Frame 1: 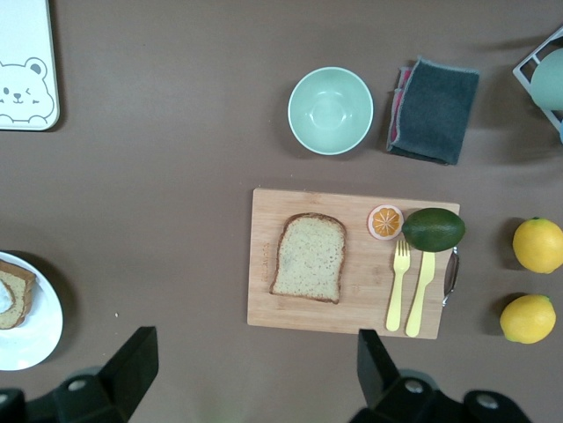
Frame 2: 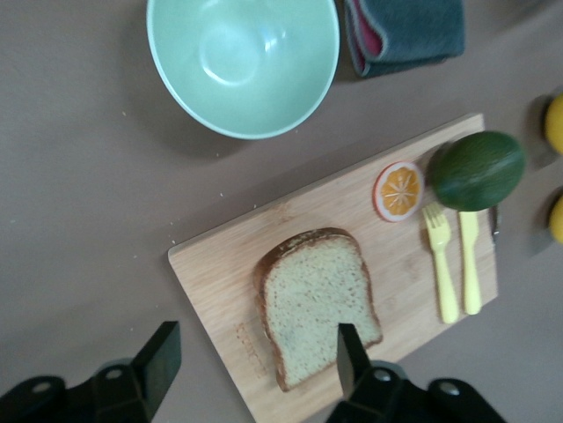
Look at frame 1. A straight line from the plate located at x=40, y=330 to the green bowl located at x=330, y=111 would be sixty-three centimetres long.
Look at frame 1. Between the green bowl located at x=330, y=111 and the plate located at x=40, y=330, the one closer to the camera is the green bowl.
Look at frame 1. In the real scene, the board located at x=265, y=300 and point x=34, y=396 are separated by fifty centimetres, point to point.
